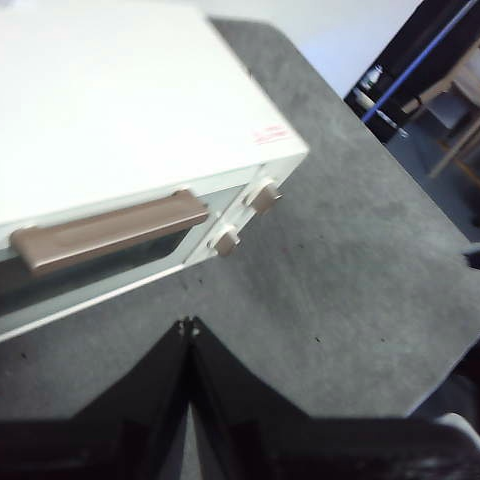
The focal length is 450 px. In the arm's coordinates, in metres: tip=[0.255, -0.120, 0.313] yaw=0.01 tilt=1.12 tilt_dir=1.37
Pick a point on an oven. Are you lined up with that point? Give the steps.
Oven: at (61, 149)
Where the gripper would land if lowered vertically: (94, 459)
Gap right in the image ≈ -0.049 m
Gap up in the image ≈ 0.175 m
Image right, in the arm's axes = (cos(yaw), sin(yaw)) = (cos(0.01), sin(0.01)) = (1.000, 0.010)
Image up, in the arm's axes = (-sin(yaw), cos(yaw)) = (-0.010, 1.000)
Move = gap right × image right + gap up × image up = -0.049 × (1.000, 0.010) + 0.175 × (-0.010, 1.000) = (-0.051, 0.175) m
Target = tip + move = (0.255, -0.120) + (-0.051, 0.175) = (0.204, 0.055) m
Length of the move = √((-0.051)² + 0.175²) = 0.182 m
Lined up (within 0.02 m)? 0.182 ≥ 0.02, so no
